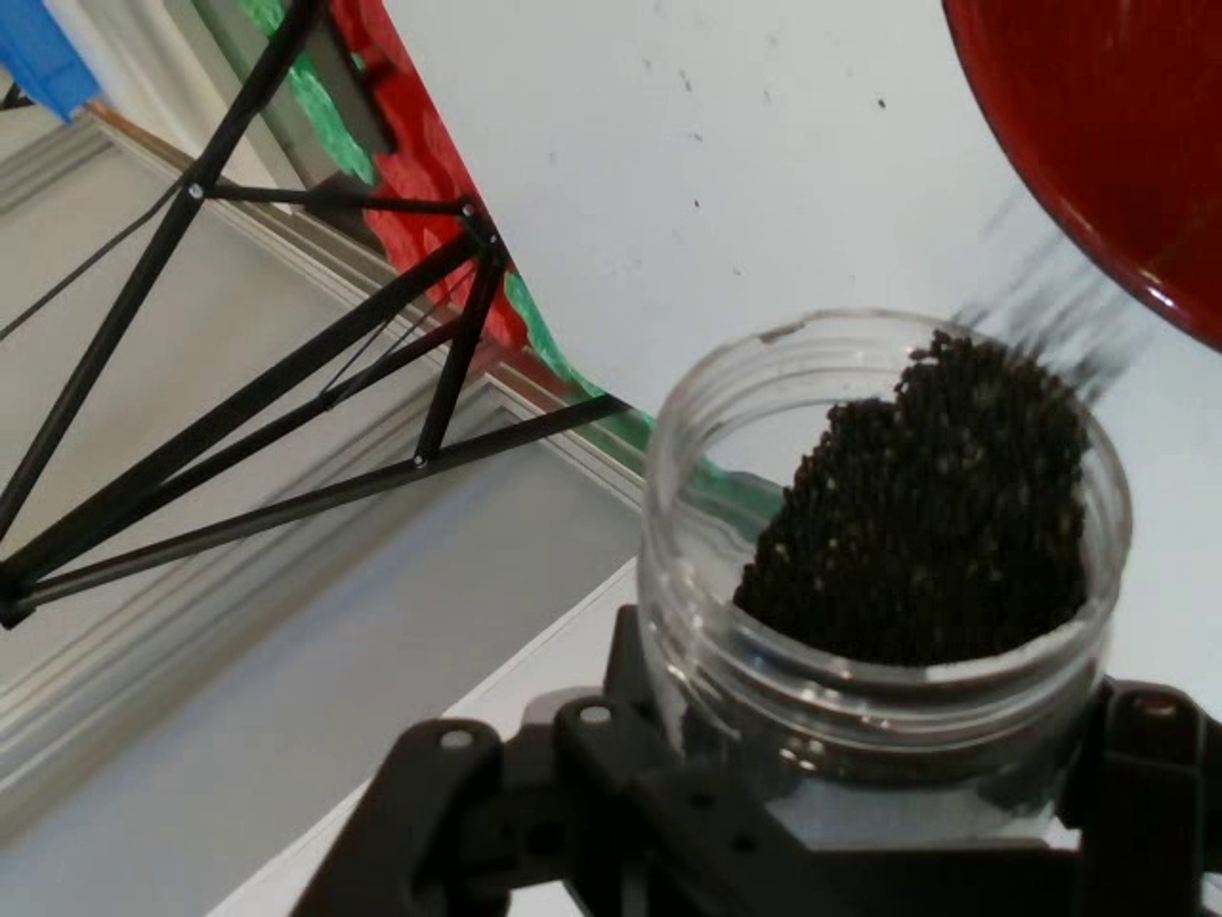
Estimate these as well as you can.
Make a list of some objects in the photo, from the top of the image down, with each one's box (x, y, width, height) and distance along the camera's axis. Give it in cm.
1. black metal frame: [0, 0, 626, 629], 81.7 cm
2. blue object: [0, 0, 99, 122], 159.0 cm
3. red plate: [945, 0, 277, 350], 23.8 cm
4. green plastic bag: [239, 0, 139, 185], 106.6 cm
5. red plastic bag: [332, 0, 195, 350], 92.7 cm

